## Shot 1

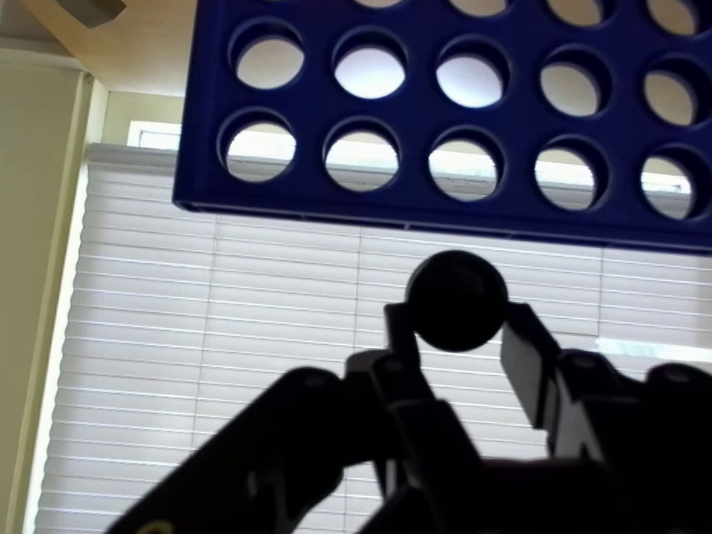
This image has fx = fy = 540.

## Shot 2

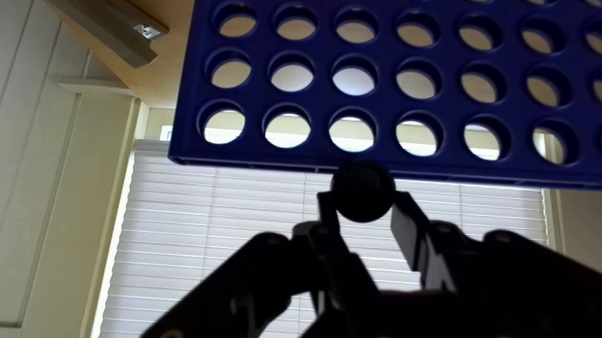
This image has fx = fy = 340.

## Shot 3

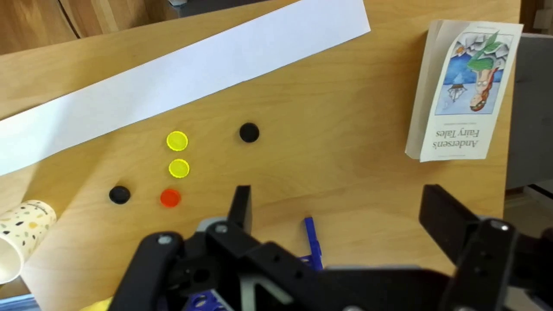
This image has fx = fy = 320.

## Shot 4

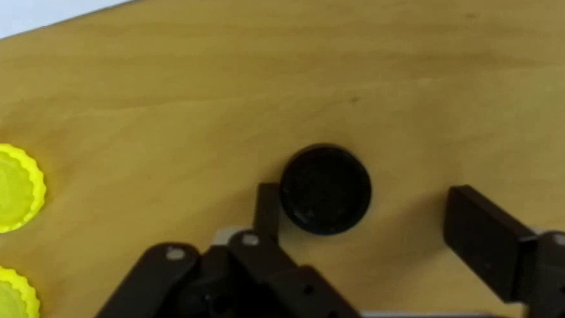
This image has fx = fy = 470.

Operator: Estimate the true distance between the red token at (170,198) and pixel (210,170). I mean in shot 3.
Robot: ~3.4 in
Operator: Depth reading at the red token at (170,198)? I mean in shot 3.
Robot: About 21.4 in.
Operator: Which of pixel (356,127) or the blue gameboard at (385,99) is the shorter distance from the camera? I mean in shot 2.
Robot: It looks like the blue gameboard at (385,99) is nearer.
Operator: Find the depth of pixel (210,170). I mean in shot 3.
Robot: 21.0 in from the camera.
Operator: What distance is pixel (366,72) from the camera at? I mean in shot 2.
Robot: I'd say 7.7 in.
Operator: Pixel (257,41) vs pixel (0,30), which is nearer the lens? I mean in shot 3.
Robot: Closer: pixel (257,41)
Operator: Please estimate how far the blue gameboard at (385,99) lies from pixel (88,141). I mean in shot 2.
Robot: Approximately 29.2 in.
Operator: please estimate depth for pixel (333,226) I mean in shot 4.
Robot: I'd estimate 6.4 in.
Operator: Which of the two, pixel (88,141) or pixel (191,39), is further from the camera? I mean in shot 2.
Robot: Pixel (88,141), by depth.
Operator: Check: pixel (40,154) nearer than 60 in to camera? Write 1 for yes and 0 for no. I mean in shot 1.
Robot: 1
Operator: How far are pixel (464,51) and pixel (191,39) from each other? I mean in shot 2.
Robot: ~6.0 in
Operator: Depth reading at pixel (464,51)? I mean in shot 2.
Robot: About 7.5 in.
